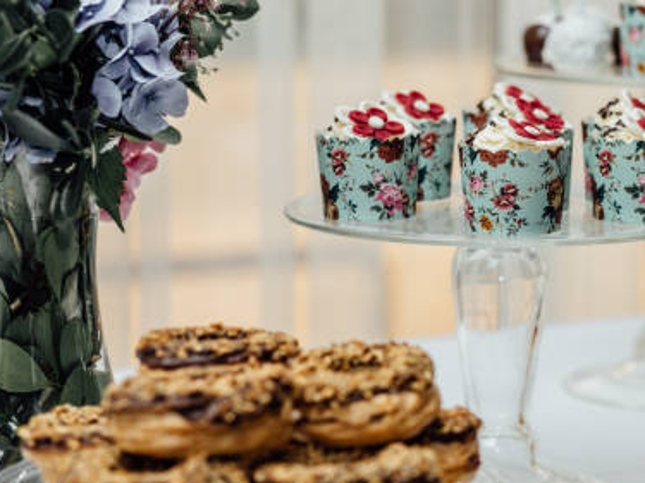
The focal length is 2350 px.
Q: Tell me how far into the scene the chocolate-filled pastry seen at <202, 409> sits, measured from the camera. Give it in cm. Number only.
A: 113
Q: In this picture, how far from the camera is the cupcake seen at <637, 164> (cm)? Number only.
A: 145
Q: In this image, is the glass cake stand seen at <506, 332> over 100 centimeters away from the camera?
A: yep
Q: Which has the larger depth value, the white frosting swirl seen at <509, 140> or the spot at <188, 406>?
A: white frosting swirl seen at <509, 140>
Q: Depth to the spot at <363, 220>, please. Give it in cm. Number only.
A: 144
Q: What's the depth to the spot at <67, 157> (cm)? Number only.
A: 135
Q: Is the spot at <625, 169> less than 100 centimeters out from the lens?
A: nope
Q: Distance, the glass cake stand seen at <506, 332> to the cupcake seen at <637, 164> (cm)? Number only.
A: 14
